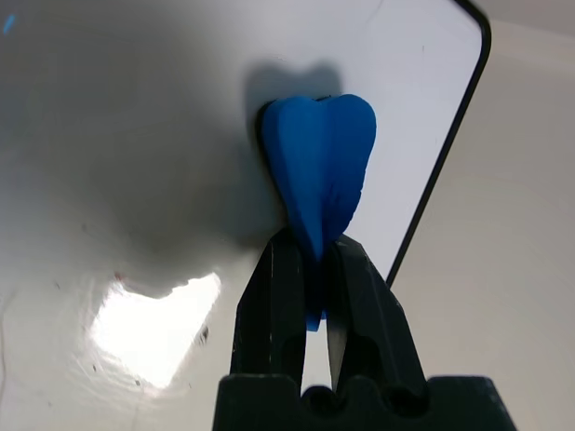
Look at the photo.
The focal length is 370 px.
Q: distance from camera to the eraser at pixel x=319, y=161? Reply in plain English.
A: The camera is 0.106 metres from the eraser at pixel x=319, y=161.
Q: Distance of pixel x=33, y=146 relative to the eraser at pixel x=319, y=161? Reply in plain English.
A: I get 0.071 metres.
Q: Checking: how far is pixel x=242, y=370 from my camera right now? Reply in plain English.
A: About 0.072 metres.
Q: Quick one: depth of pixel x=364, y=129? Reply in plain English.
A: Estimated at 0.110 metres.
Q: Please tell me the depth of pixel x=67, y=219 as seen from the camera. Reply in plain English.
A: Pixel x=67, y=219 sits about 0.090 metres away.
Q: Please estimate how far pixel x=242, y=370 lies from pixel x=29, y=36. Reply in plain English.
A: It's about 0.079 metres.
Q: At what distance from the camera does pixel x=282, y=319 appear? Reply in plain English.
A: That's 0.081 metres.
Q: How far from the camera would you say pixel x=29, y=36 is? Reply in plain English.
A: It's 0.073 metres away.
